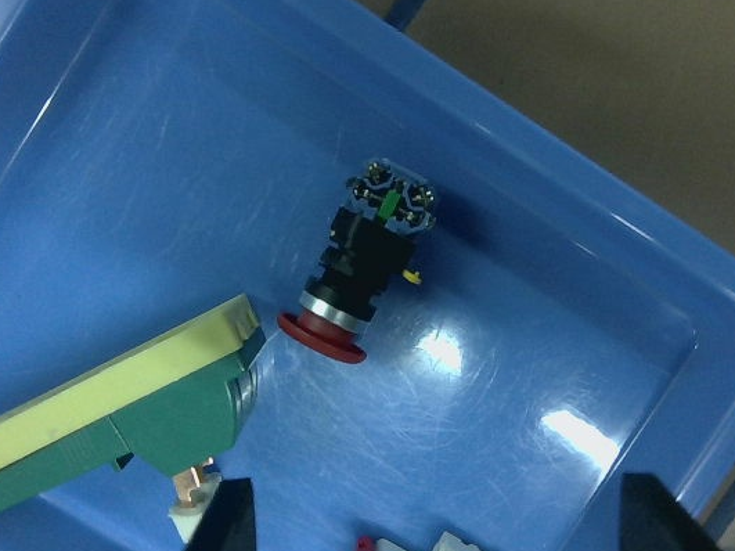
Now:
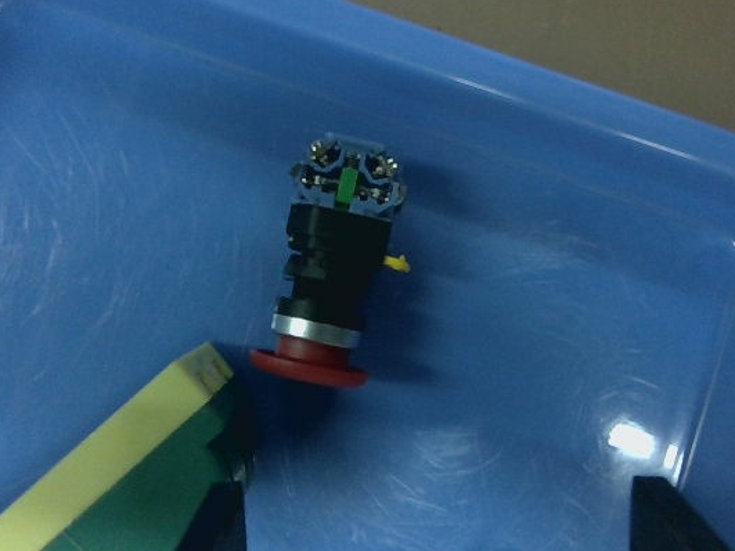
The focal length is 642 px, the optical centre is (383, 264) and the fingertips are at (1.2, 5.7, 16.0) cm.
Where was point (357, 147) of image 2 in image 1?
[405, 176]
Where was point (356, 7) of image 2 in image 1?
[436, 59]
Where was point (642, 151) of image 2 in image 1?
[635, 237]
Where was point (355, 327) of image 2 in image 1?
[364, 317]
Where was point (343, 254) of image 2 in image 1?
[371, 260]
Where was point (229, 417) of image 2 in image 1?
[249, 360]
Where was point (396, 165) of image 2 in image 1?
[432, 198]
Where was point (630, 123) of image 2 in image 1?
[631, 212]
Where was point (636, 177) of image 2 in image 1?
[625, 254]
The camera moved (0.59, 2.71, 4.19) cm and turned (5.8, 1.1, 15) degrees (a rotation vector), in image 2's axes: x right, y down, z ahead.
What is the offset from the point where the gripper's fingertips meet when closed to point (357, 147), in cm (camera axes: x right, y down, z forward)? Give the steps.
In image 1: (405, 176)
Lens distortion: small
With the camera's turn undone = (405, 176) rotated by (-5.8, -1.1, -15) degrees = (378, 240)
Shift in y = 240 - 147 = 93 px
Pixels from centre = 240 - 264 = -24 px
Depth = (focal length * move down - pixels from centre * move ahead) / shift = (642 * 2.71 - (-24) * 4.19) / 93 = (1739.82 - (-100.56)) / 93 = 1840.38 / 93 = 19.8 cm
Right of the camera = (x - centre x) * depth / focal length = (357 - 383) * 19.8 / 642 = -0.8 cm
Down from the camera = (y - centre y) * depth / focal length = (147 - 264) * 19.8 / 642 = -3.6 cm
Offset = (right, down, depth) - fingertips = (-0.8, -3.6, 19.8) - (1.2, 5.7, 16.0) = (-2.0, -9.3, 3.8) cm
Would the fingertips close on that exact spot? no
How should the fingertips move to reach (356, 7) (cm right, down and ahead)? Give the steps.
In image 1: (436, 59)
Lens distortion: small
With the camera's turn undone = (436, 59) rotated by (-5.8, -1.1, -15) degrees = (377, 123)
Shift in y = 123 - 7 = 116 px
Pixels from centre = 123 - 264 = -141 px
Depth = (focal length * move down - pixels from centre * move ahead) / shift = (642 * 2.71 - (-141) * 4.19) / 116 = (1739.82 - (-590.79)) / 116 = 2330.61 / 116 = 20.1 cm
Right of the camera = (x - centre x) * depth / focal length = (356 - 383) * 20.1 / 642 = -0.8 cm
Down from the camera = (y - centre y) * depth / focal length = (7 - 264) * 20.1 / 642 = -8.0 cm
Offset = (right, down, depth) - fingertips = (-0.8, -8.0, 20.1) - (1.2, 5.7, 16.0) = (-2.0, -13.7, 4.1) cm
Would the fingertips close on that exact spot? no
